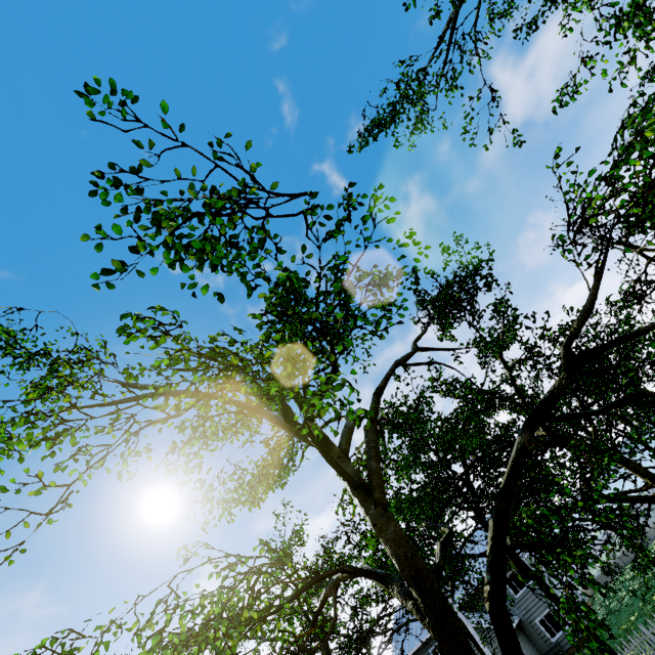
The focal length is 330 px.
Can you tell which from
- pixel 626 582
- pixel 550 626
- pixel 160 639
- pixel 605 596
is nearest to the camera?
pixel 160 639

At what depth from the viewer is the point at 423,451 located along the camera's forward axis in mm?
20000

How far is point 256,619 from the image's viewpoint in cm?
512

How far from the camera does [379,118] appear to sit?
23656mm

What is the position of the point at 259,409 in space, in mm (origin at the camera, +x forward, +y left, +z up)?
(7223, 1501, -1817)

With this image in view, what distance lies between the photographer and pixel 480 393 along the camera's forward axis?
1070cm

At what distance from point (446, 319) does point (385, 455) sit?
484cm

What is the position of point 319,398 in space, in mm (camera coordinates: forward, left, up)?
(4094, 96, -889)

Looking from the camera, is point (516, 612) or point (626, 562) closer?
point (516, 612)

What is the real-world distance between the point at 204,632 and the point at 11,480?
3.66 metres

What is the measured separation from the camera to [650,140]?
12.8ft

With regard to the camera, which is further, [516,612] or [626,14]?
[516,612]

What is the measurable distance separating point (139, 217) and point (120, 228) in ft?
0.66

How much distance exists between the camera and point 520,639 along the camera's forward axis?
2416 centimetres

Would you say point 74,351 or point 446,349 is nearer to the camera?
point 74,351

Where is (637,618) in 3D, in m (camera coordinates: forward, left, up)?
(20.28, -19.17, -18.03)

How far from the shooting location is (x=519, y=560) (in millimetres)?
17344

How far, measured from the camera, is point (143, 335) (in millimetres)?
4207

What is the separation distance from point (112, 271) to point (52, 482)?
427 cm

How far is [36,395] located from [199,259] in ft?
18.3

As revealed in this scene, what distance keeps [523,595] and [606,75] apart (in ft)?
113

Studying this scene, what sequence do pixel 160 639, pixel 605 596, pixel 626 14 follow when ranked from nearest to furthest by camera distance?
1. pixel 160 639
2. pixel 605 596
3. pixel 626 14

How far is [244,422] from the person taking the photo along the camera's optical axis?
876 centimetres
